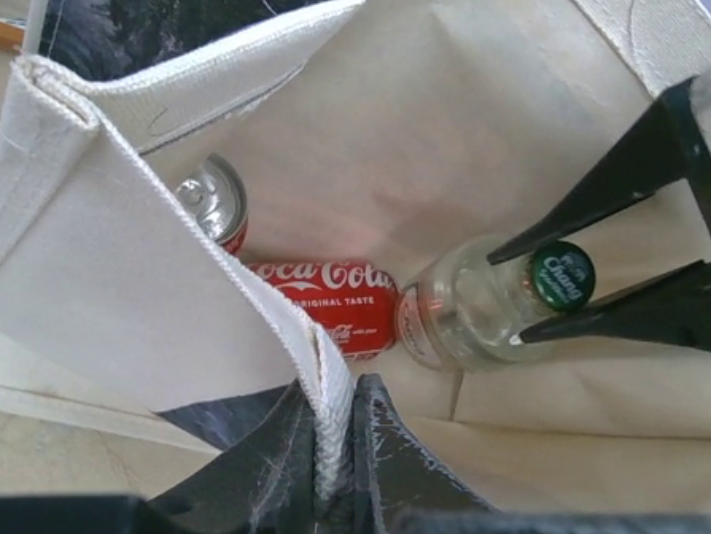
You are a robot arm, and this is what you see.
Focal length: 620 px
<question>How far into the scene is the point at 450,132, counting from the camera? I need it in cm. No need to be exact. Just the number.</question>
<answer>29</answer>
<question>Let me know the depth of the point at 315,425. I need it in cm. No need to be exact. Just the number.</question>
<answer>11</answer>
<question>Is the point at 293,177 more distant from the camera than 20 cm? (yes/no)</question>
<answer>yes</answer>
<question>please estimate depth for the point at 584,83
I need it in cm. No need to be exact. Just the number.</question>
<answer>23</answer>
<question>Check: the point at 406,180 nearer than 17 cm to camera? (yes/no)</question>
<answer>no</answer>
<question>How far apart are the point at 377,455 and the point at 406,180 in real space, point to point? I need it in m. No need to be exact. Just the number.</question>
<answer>0.25</answer>
